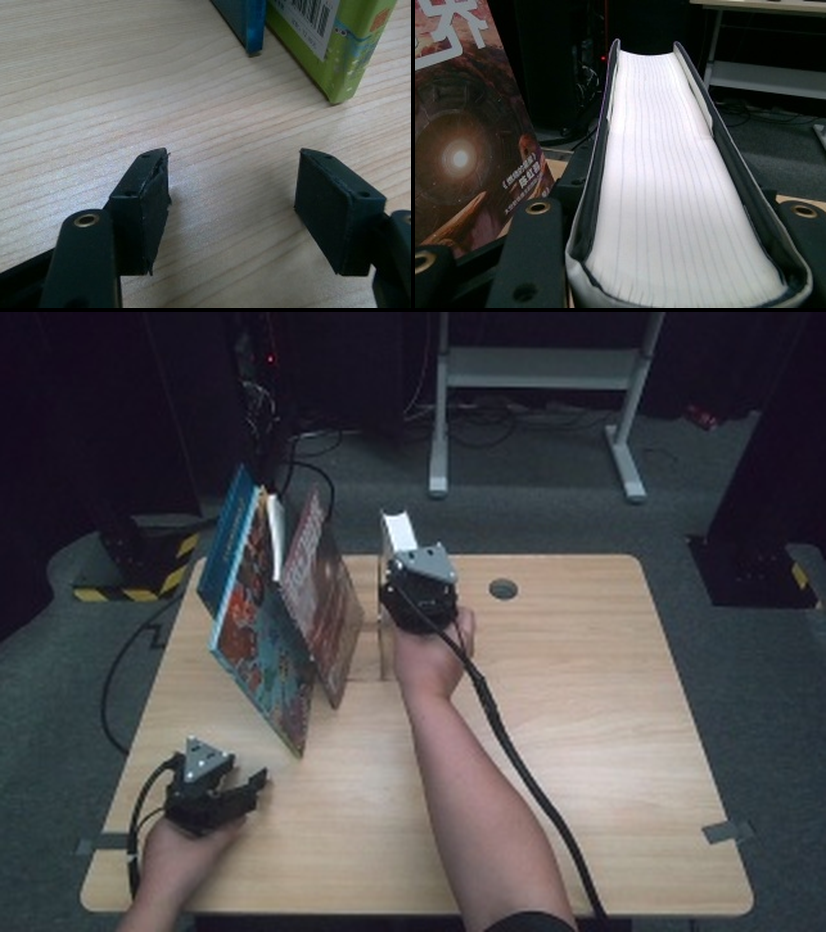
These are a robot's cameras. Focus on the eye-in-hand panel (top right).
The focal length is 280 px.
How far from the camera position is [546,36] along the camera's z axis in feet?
4.016

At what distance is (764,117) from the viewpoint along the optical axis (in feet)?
6.026

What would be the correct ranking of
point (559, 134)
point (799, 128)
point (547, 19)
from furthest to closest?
point (799, 128)
point (559, 134)
point (547, 19)

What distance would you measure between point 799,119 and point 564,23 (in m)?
1.586

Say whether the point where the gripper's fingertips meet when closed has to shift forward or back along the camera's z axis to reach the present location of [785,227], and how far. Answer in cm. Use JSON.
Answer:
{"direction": "back", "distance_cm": 4.6}

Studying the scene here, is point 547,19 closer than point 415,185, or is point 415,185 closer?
point 415,185

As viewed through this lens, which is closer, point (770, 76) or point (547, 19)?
point (547, 19)

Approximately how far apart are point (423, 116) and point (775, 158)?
5.384ft

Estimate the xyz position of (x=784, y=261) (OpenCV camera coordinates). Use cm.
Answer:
(3.6, 2.4, 6.0)

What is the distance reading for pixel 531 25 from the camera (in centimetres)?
117.5

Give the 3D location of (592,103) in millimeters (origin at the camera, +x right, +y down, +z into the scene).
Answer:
(-165, -307, 1700)

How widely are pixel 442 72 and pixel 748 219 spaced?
15.7 cm

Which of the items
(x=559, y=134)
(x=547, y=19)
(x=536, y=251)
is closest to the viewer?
(x=536, y=251)

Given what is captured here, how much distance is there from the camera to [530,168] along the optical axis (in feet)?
0.698

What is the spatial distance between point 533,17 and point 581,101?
1.711 ft

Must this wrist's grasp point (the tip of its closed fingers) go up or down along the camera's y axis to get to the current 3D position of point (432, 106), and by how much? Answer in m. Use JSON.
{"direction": "up", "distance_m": 0.031}

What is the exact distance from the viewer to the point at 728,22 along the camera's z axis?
151.8 centimetres

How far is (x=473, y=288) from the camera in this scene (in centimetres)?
6.2

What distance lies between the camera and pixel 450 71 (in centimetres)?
15.1

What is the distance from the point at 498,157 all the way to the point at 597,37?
174.7cm

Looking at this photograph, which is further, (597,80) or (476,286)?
(597,80)

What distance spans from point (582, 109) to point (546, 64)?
38.6cm

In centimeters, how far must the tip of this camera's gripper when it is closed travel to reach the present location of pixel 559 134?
147.1

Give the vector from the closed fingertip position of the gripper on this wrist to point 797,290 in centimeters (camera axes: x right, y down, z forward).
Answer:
(2.2, 2.1, -5.8)

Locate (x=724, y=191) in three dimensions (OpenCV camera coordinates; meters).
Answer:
(0.030, 0.011, 0.080)

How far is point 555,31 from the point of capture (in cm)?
123.1

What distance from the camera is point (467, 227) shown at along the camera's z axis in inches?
6.50
